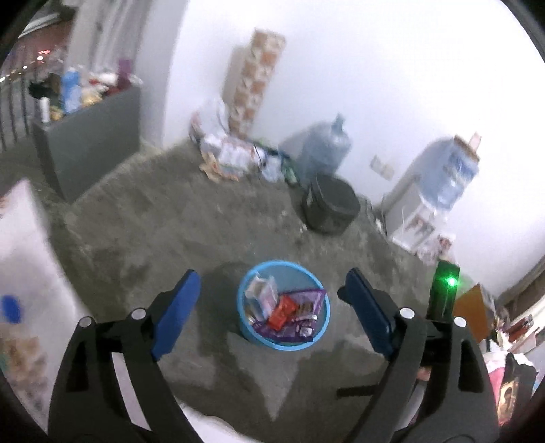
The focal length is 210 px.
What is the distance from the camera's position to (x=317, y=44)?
0.915 metres

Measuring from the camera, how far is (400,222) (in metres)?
1.173

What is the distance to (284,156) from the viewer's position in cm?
138.7

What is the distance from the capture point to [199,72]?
0.959 m

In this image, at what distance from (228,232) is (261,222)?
0.569 ft

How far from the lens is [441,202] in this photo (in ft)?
3.116

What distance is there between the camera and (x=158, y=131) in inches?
39.96

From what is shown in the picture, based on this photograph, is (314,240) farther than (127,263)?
Yes

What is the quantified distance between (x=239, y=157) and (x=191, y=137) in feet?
1.373

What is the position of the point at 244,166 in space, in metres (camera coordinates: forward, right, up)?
(1.126, -0.162, 0.280)

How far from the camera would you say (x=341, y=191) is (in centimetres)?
101.5

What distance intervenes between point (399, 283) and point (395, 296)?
0.356 ft

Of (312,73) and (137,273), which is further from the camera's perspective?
(312,73)

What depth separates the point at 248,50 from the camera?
0.929m

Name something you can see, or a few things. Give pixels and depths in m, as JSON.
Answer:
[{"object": "concrete floor", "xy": [164, 239], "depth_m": 0.743}]

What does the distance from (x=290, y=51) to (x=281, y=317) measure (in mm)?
1377

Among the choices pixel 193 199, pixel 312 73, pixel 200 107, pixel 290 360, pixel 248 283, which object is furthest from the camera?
pixel 200 107

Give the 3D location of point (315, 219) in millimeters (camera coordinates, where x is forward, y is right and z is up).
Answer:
(998, 203, -15)
